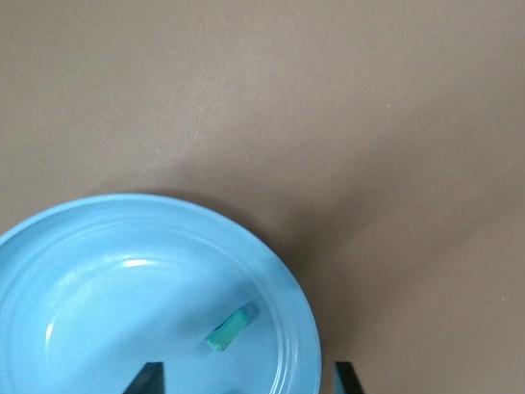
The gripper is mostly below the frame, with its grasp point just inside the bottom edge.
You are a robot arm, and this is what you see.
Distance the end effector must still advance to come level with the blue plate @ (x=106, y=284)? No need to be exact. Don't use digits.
Four centimetres
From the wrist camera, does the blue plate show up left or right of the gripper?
Left
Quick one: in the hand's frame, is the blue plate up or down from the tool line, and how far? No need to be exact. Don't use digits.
Three centimetres up
